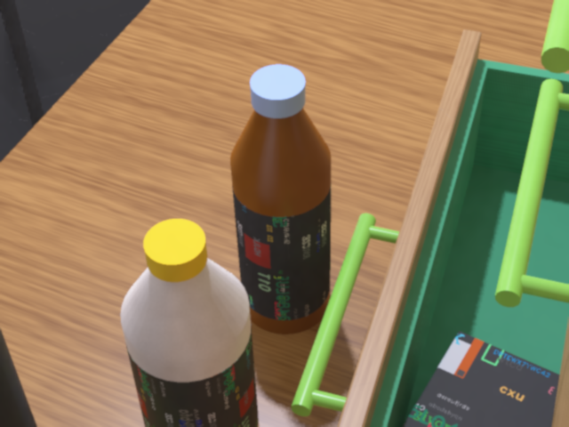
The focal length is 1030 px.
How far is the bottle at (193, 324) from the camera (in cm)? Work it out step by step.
Real span ≈ 6.5 cm
Endpoints: (122, 330), (250, 320)
Span in pixels = √((250 - 122)² + (330 - 320)²) = 128 px
Depth = focal length × real span / span in pixels = 1030 × 6.5 / 128 = 52.3 cm
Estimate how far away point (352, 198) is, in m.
0.756
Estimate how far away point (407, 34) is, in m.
0.891
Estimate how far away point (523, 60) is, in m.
0.861
